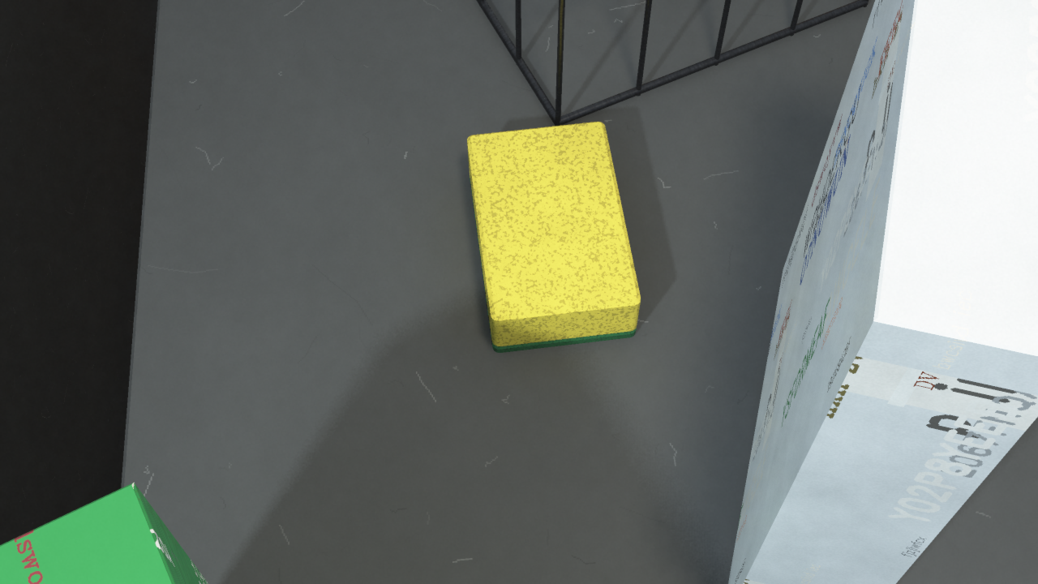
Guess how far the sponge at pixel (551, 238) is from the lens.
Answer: 623 millimetres
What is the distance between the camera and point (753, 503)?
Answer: 530 millimetres
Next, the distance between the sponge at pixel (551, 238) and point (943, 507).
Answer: 275 millimetres
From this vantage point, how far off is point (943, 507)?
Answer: 394 millimetres
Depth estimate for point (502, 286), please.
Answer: 609 millimetres
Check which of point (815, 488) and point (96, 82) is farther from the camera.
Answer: point (96, 82)
